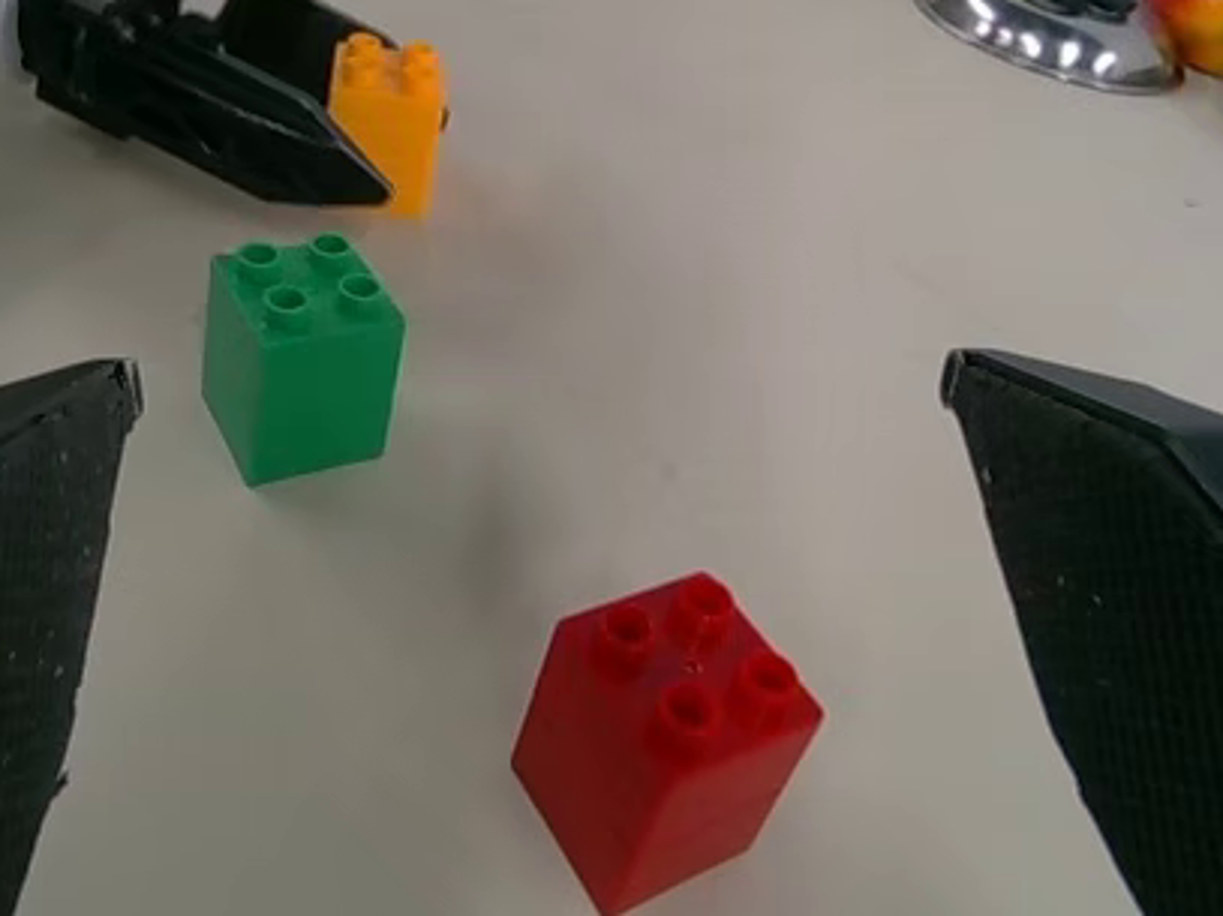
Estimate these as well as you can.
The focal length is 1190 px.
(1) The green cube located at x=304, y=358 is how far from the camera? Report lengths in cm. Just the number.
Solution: 23.4
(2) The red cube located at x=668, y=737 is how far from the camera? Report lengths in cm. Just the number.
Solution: 17.2
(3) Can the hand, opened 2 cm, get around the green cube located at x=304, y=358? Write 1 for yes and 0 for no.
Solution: 0
